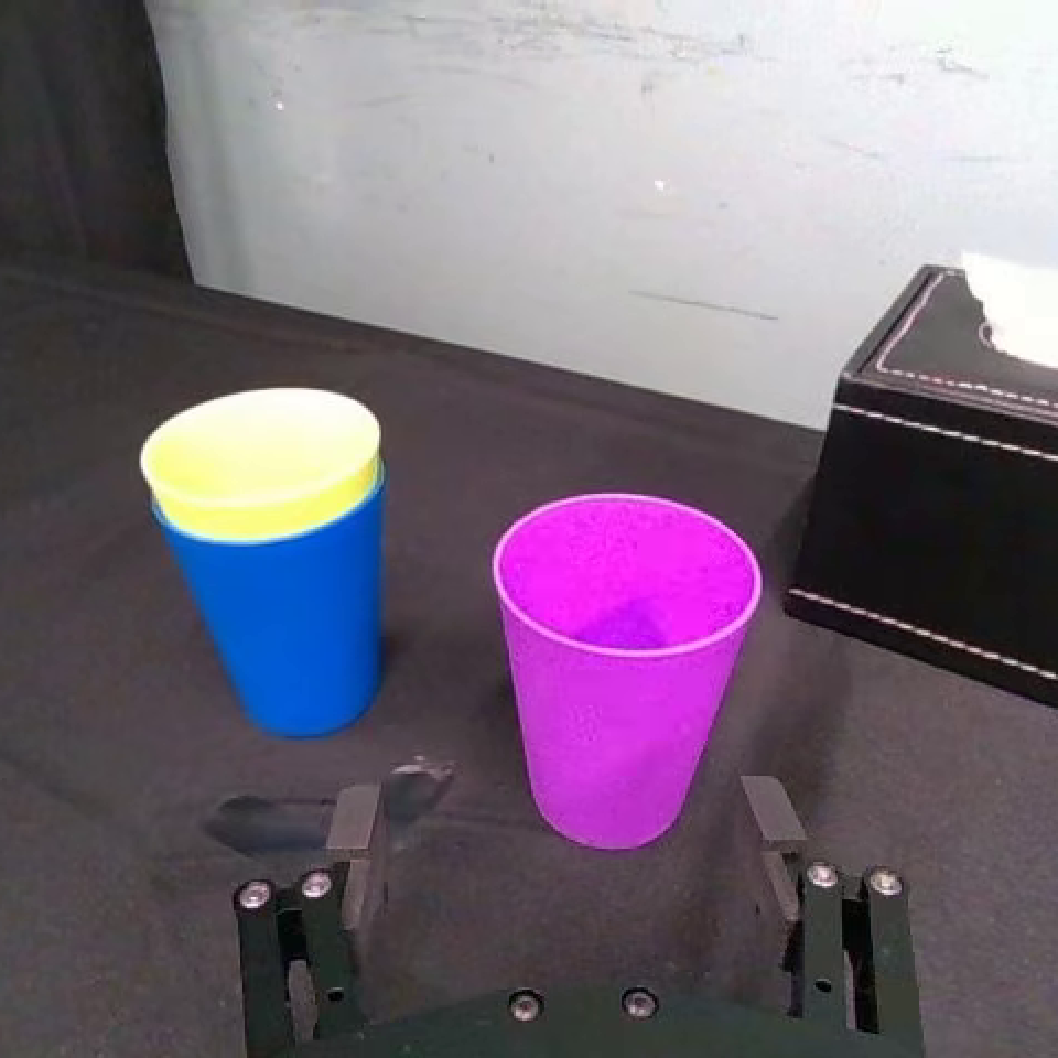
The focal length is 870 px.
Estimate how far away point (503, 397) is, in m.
0.463
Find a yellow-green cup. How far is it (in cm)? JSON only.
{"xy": [258, 461], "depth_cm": 25.9}
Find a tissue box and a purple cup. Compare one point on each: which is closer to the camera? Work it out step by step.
Tissue box: pixel (1003, 532), depth ≈ 25.9 cm
Purple cup: pixel (629, 664), depth ≈ 18.4 cm
Depths: 18.4 < 25.9
Answer: purple cup
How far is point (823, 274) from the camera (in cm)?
63.8
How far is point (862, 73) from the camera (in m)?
0.564
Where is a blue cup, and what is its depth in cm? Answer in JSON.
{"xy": [287, 620], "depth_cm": 23.5}
